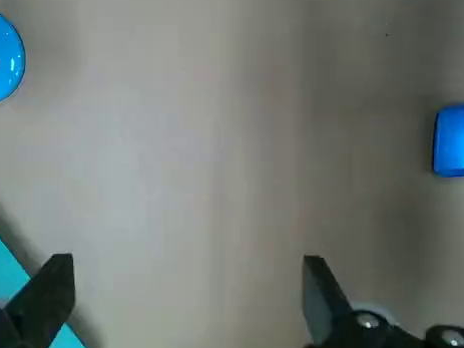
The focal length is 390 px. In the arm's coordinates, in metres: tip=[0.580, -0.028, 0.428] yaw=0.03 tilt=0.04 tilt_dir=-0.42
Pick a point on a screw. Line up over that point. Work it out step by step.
Screw: pixel (451, 337)
Where the gripper would land: (199, 127)
Gap right in the image ≈ 0.062 m
Gap up in the image ≈ 0.013 m, ignoring height (the point only appears below the landing spot because of the viewpoint)
Image right, in the arm's axes = (cos(yaw), sin(yaw)) = (cos(0.03), sin(0.03)) = (1.000, 0.030)
Image up, in the arm's axes = (-sin(yaw), cos(yaw)) = (-0.030, 1.000)
Move = gap right * image right + gap up * image up = 0.062 * (1.000, 0.030) + 0.013 * (-0.030, 1.000) = (0.062, 0.015) m
Goal = tip + move = (0.580, -0.028) + (0.062, 0.015) = (0.642, -0.013) m
Length of the move = sqrt(0.062^2 + 0.015^2) = 0.064 m
Already lined up (within 0.02 m)? 0.064 >= 0.02, so no
